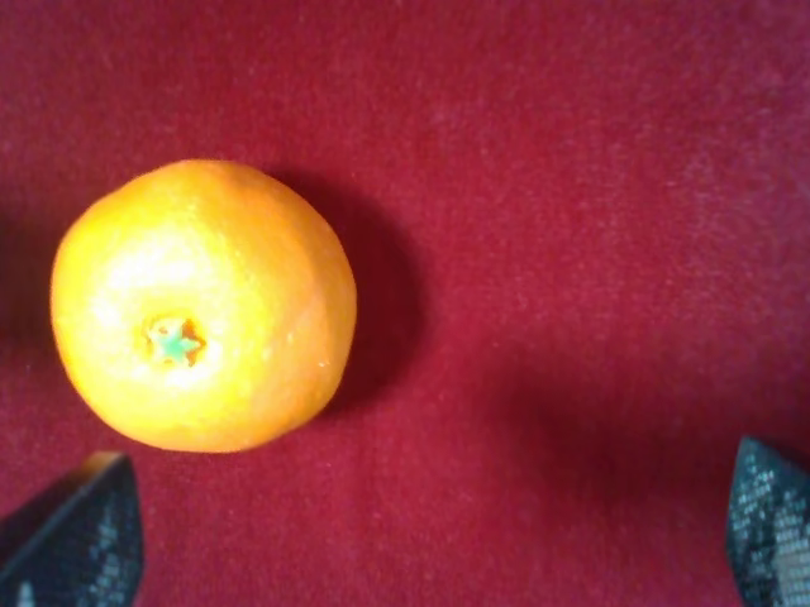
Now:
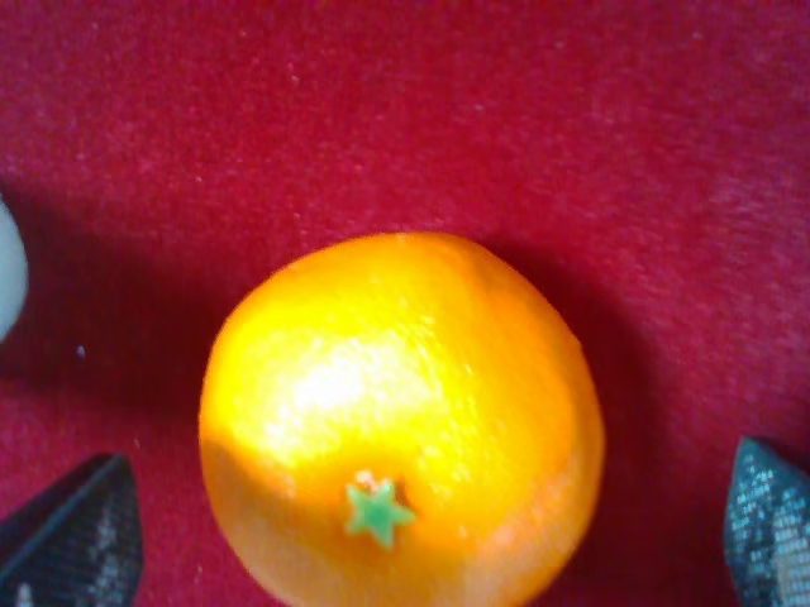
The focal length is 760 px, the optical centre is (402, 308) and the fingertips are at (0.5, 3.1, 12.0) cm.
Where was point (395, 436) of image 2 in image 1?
[177, 290]
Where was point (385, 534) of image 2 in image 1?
[181, 360]
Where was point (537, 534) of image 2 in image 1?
[291, 350]
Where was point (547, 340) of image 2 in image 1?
[287, 217]
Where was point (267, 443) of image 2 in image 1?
[90, 311]
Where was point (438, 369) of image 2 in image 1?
[200, 239]
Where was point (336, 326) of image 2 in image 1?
[128, 222]
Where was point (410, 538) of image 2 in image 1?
[200, 360]
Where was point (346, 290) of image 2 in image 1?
[136, 198]
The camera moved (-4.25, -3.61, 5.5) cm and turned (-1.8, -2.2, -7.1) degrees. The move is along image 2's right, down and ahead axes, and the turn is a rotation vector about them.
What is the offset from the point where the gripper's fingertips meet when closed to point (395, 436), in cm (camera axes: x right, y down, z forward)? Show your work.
Match in image 1: (177, 290)
Lens distortion: small
Without the rotation = (177, 290) rotated by (1.8, 2.2, 7.1) degrees = (213, 241)
Parallax in y = 241 - 436 = -195 px
Pixels from centre = 241 - 308 = -67 px
Depth = (focal length * move down - pixels from centre * move ahead) / parallax = (760 * (-3.61) - (-67) * 5.5) / (-195) = (-2743.6 - (-368.5)) / (-195) = -2375.1 / (-195) = 12.2 cm
Right of the camera = (x - centre x) * depth / focal length = (395 - 402) * 12.2 / 760 = -0.1 cm
Down from the camera = (y - centre y) * depth / focal length = (436 - 308) * 12.2 / 760 = 2.1 cm
From the fingertips = (right, down, depth) - fingertips = (-0.1, 2.1, 12.2) - (0.5, 3.1, 12.0) = (-0.6, -1.0, 0.2) cm
If I closed now, would that point be between the fingertips? maybe
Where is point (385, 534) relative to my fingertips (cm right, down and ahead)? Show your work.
Match in image 1: (181, 360)
Lens distortion: small
Without the rotation = (181, 360) rotated by (1.8, 2.2, 7.1) degrees = (209, 310)
Parallax in y = 310 - 534 = -224 px
Pixels from centre = 310 - 308 = 2 px
Depth = (focal length * move down - pixels from centre * move ahead) / parallax = (760 * (-3.61) - 2 * 5.5) / (-224) = (-2743.6 - 11) / (-224) = -2754.6 / (-224) = 12.3 cm
Right of the camera = (x - centre x) * depth / focal length = (385 - 402) * 12.3 / 760 = -0.3 cm
Down from the camera = (y - centre y) * depth / focal length = (534 - 308) * 12.3 / 760 = 3.7 cm
From the fingertips = (right, down, depth) - fingertips = (-0.3, 3.7, 12.3) - (0.5, 3.1, 12.0) = (-0.8, 0.6, 0.3) cm
If I closed now, would that point be between the fingertips? yes
